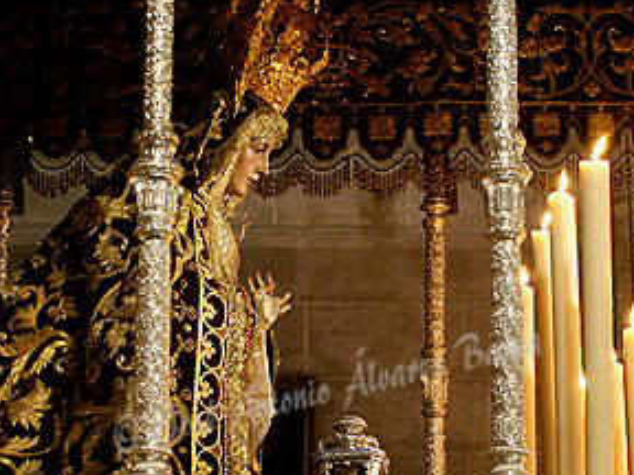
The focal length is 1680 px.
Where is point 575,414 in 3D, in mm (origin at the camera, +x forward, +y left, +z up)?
(3734, -578, -396)

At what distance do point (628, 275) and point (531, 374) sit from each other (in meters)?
2.62

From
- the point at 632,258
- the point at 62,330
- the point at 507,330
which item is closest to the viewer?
the point at 507,330

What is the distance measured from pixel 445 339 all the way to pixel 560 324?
93.9 inches

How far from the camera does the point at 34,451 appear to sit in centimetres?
395

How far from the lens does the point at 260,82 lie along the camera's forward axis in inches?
173

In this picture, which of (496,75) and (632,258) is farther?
(632,258)

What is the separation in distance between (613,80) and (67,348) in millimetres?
2167

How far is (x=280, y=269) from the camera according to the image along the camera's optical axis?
6813 millimetres

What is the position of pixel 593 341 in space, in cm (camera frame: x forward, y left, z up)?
(366, -60, -23)

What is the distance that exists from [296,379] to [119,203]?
2.59 metres

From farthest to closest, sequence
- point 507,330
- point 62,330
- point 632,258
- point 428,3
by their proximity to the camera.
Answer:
1. point 632,258
2. point 428,3
3. point 62,330
4. point 507,330

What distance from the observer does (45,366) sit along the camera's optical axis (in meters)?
4.06

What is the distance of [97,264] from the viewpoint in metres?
4.12

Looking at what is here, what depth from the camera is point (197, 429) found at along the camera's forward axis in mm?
3798

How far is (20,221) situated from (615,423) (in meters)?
3.65

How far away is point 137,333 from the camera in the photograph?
3.54 m

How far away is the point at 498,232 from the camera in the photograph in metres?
3.46

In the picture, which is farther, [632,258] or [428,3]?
[632,258]

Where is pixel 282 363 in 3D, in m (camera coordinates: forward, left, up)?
(6.69, 0.14, -0.50)

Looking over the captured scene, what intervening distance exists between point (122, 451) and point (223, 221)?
741 mm

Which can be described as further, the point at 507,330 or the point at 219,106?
the point at 219,106

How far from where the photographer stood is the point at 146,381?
137 inches
